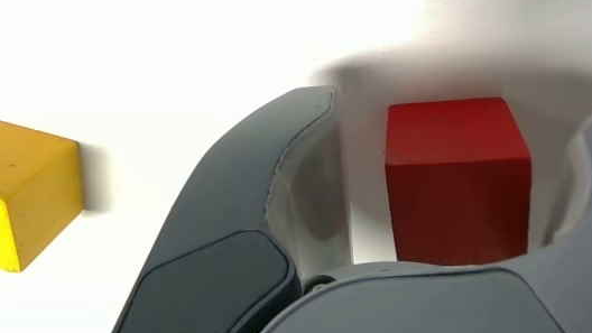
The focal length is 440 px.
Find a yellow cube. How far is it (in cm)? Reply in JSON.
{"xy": [20, 193], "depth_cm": 16.0}
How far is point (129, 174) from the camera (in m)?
0.193
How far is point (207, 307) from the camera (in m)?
0.064
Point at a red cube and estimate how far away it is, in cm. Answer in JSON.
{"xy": [459, 176], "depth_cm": 11.7}
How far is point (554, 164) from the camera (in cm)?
16.1
